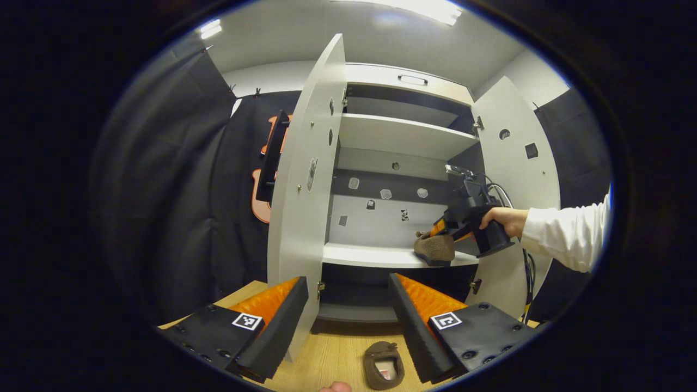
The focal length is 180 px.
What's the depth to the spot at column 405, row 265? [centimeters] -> 39.9 centimeters.
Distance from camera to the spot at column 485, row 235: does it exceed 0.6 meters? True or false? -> False.
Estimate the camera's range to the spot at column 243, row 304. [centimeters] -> 8.0 centimeters.
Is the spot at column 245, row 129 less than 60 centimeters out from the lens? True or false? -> False.
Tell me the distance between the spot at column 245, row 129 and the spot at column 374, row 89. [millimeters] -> 933 millimeters.
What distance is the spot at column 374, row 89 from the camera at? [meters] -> 0.519 meters.
